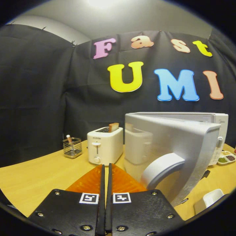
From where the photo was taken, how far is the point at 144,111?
2.568 ft

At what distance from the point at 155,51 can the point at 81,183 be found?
1.102 m

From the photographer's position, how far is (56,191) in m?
0.054

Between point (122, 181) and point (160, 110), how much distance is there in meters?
0.738

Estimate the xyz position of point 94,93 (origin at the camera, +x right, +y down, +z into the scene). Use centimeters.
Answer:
(-19.3, -24.4, 89.2)

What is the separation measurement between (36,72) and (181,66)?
48.53 inches

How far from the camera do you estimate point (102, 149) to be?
1.304 feet

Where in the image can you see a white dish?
(212,198)

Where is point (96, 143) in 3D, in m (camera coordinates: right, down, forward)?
(-0.079, 0.114, 0.398)

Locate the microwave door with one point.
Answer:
(171, 147)

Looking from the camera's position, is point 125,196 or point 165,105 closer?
point 125,196

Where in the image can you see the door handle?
(161, 169)

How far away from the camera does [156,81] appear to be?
0.759 meters

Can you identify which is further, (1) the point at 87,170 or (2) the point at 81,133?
(2) the point at 81,133

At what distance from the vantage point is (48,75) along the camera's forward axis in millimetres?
773

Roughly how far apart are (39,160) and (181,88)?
1.085m

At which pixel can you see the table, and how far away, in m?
(33, 180), 0.236 m

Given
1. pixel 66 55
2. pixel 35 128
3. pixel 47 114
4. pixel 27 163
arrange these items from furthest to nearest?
pixel 66 55 > pixel 47 114 > pixel 35 128 > pixel 27 163

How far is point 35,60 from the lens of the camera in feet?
2.005

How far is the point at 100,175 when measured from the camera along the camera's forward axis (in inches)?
4.14

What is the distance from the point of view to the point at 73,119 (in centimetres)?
92.9
